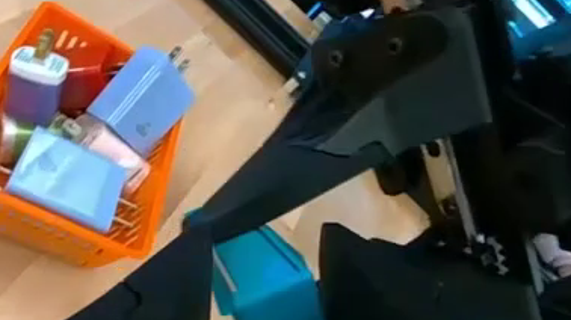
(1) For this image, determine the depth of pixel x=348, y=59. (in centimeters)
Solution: 15.0 centimeters, roughly.
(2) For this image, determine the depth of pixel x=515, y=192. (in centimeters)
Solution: 15.2 centimeters, roughly.
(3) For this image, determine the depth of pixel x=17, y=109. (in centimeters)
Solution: 25.9 centimeters, roughly.
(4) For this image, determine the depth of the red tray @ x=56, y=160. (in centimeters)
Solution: 24.2 centimeters, roughly.
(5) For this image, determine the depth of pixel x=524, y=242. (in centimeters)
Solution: 15.9 centimeters, roughly.
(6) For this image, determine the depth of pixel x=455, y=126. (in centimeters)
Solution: 13.3 centimeters, roughly.
